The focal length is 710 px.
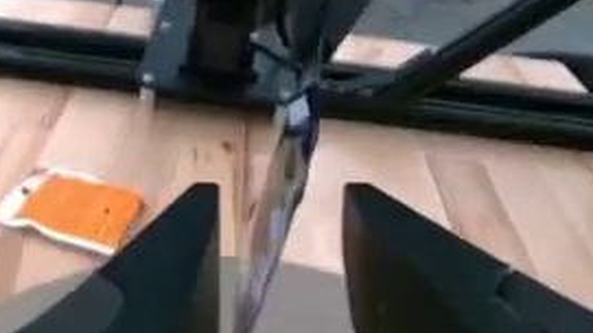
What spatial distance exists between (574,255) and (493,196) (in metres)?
0.067

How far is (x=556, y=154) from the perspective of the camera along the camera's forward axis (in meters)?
0.596

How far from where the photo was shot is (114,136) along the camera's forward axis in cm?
50.3

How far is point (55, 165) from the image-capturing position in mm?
462

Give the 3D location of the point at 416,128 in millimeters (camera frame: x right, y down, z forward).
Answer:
(96, -33, 591)

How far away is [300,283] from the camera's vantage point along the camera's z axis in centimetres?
41.3

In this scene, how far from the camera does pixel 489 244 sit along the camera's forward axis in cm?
47.7

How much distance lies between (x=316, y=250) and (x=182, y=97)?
18.4 cm

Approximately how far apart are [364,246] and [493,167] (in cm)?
48.6

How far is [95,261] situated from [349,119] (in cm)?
26.2

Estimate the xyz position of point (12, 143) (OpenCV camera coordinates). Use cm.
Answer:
(-19.8, -1.6, 47.5)

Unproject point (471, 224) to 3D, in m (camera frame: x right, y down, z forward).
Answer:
(0.115, 0.037, 0.493)

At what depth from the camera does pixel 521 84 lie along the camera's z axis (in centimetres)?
65.1

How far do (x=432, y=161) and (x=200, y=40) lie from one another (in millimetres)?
201

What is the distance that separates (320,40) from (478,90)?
1.561 ft

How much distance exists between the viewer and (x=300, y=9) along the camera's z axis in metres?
0.175

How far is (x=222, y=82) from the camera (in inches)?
22.00

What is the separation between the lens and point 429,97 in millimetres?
604
